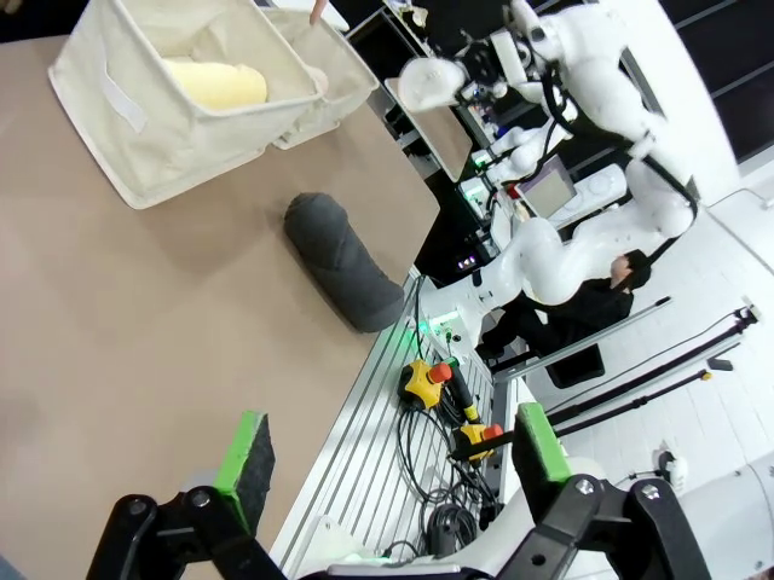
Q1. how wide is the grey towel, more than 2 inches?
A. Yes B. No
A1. A. Yes

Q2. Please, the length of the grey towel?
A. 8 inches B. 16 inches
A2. A. 8 inches

